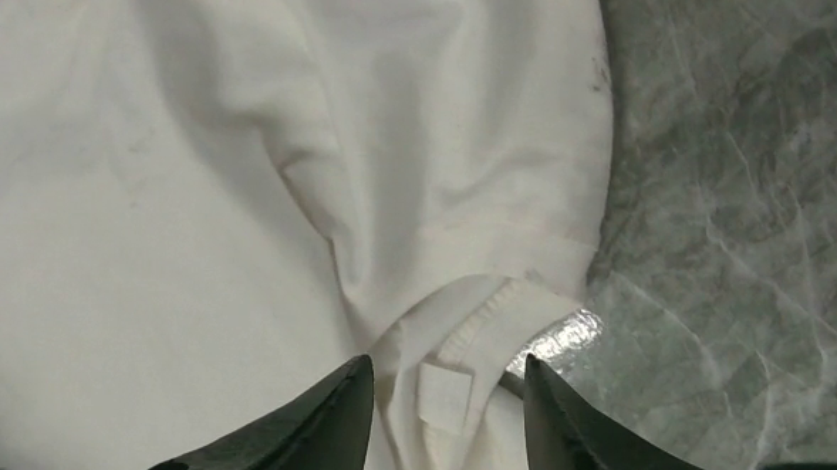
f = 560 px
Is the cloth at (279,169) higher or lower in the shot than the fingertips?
Higher.

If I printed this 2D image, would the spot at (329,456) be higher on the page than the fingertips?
No.

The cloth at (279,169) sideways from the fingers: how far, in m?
Left 0.079 m.

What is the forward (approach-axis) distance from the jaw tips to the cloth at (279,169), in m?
0.122 m.

